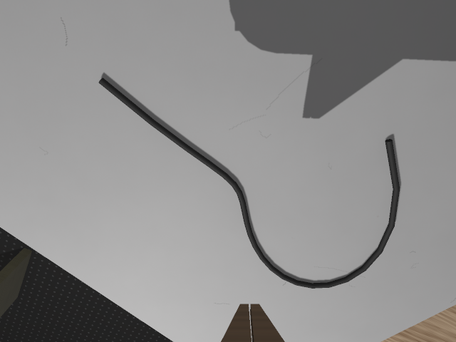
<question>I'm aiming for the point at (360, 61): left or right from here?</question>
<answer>right</answer>
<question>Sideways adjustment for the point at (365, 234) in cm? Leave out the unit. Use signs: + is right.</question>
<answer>+8.9</answer>
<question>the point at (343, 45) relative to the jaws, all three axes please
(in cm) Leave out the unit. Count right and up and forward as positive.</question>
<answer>[+5.4, +10.7, +8.1]</answer>
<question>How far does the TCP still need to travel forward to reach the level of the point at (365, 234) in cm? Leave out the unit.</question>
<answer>7.6</answer>
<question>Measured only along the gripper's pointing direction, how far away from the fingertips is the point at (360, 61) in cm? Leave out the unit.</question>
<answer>8.0</answer>
